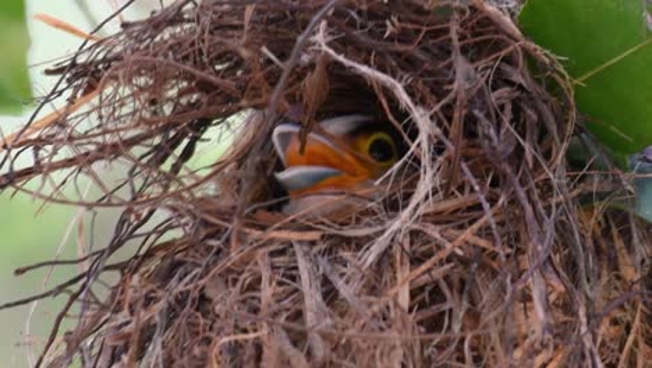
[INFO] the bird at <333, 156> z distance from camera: 379 mm
